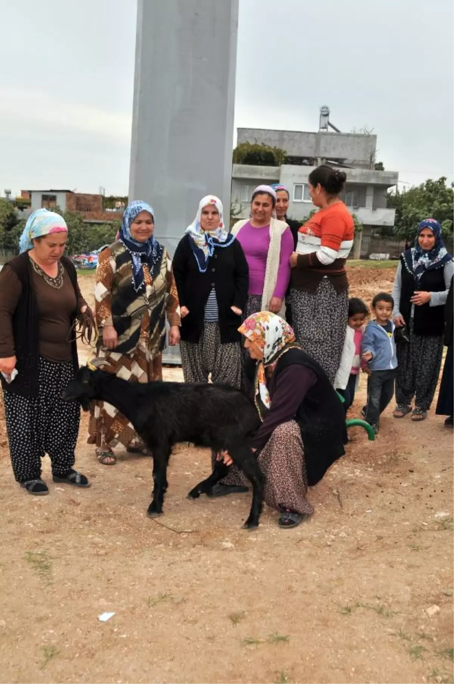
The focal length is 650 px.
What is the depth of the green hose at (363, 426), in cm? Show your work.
Edges: (346, 420), (375, 435)
Real span ≈ 26.2 cm
Span in the image = √((375 − 346)² + (435 − 420)²) = 33 px
Depth = focal length × real span ÷ span in the image = 650 × 26.2 ÷ 33 = 516.1 cm
